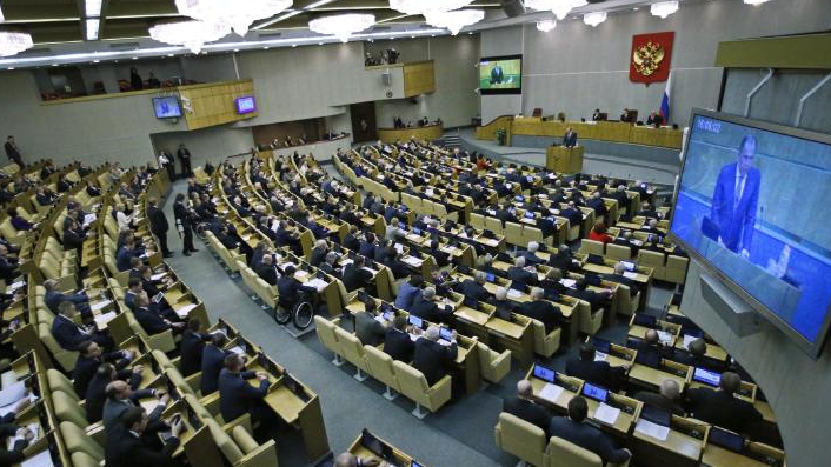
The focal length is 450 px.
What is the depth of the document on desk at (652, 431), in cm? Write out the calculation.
Opposite edges: (636, 425), (668, 435)
Real size: about 30.9 cm
Size in pixels = sqrt((668 - 636)^2 + (435 - 425)^2) = 34 px
Depth = focal length * real size / size in pixels = 450 * 30.9 / 34 = 409.0 cm
